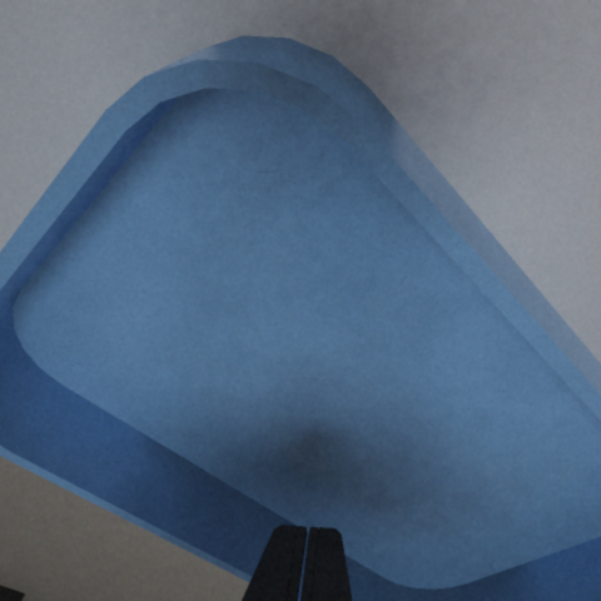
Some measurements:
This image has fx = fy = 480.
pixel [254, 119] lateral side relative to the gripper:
left
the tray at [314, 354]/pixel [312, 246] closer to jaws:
the tray at [314, 354]
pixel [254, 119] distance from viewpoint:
11.3 cm
